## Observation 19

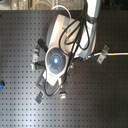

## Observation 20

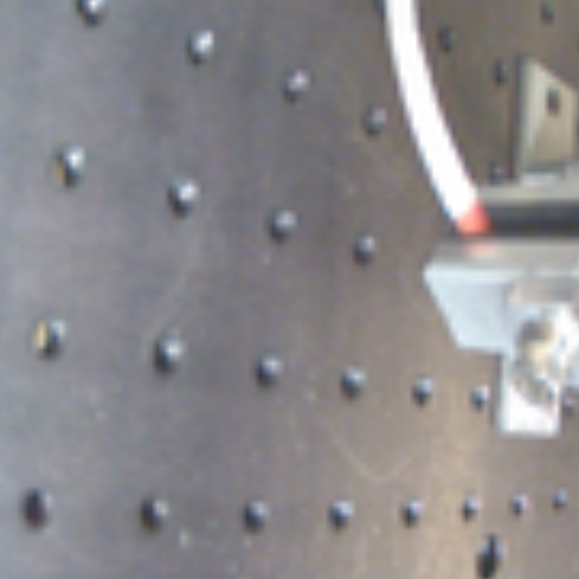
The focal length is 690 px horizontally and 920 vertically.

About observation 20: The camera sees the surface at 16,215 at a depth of 12.0 centimetres.
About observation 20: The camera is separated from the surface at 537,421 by 20.6 centimetres.
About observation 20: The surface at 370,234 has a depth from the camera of 16.9 centimetres.
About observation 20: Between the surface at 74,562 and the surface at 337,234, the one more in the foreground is the surface at 74,562.
